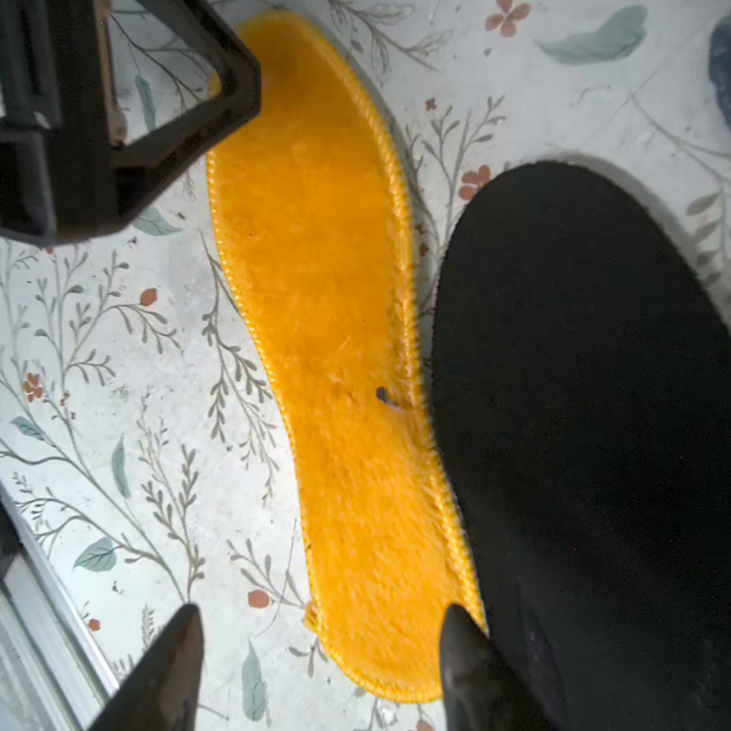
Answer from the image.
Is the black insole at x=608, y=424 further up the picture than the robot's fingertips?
yes
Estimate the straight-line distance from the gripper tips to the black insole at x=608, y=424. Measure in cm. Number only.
9.2
